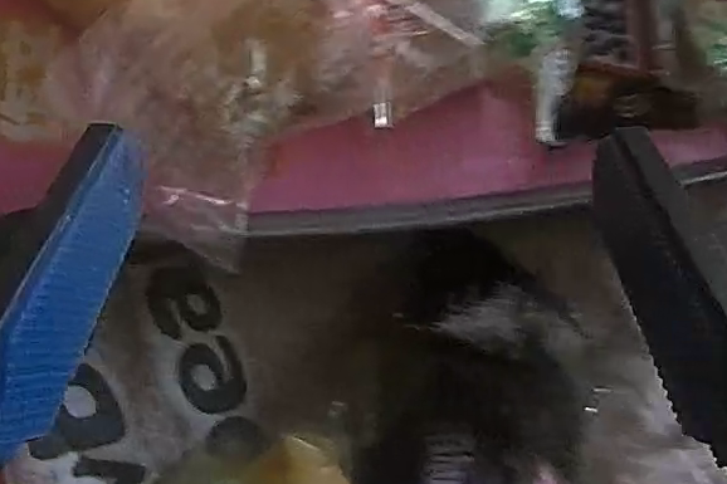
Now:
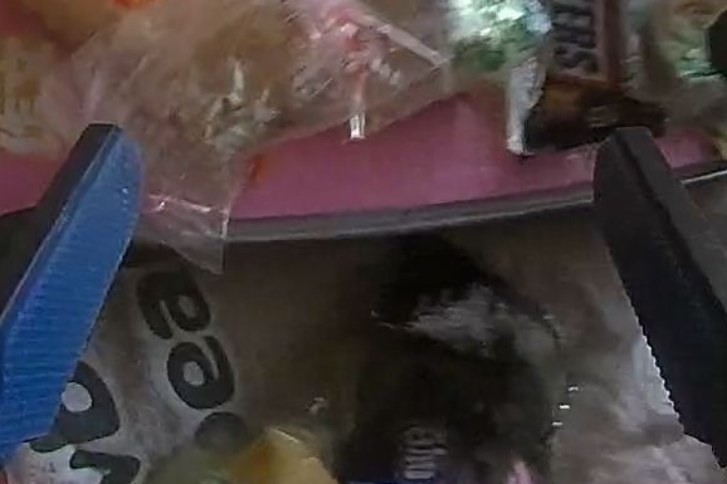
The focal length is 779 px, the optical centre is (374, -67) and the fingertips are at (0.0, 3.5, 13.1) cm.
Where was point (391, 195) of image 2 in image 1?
[417, 186]
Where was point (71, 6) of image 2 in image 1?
out of view
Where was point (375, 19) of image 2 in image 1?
out of view
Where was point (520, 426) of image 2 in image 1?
[548, 430]
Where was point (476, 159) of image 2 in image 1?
[504, 148]
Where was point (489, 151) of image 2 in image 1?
[519, 140]
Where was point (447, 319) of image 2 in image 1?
[474, 319]
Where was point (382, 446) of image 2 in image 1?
[405, 453]
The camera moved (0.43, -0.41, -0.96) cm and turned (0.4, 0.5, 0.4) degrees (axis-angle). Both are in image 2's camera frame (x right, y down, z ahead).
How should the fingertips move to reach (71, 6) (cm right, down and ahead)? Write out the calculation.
Same point in image 1: out of view, so can't triangulate
Depth by eye: about 16.7 cm
Right of the camera: about -6.9 cm
Down from the camera: about 1.7 cm
From the fingertips = (right, down, depth) - fingertips = (-6.9, 1.7, 16.7) - (0.0, 3.5, 13.1) = (-6.9, -1.8, 3.6) cm
Between the fingers? no
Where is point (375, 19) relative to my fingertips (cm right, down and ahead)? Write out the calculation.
Same point in image 1: out of view, so can't triangulate
Depth by eye: about 16.5 cm
Right of the camera = (x - centre x) * depth / focal length = (375 - 374) * 16.5 / 779 = 0.0 cm
Down from the camera = (y - centre y) * depth / focal length = (19 - (-67)) * 16.5 / 779 = 1.8 cm
From the fingertips = (right, down, depth) - fingertips = (0.0, 1.8, 16.5) - (0.0, 3.5, 13.1) = (0.0, -1.7, 3.4) cm
Between the fingers? no
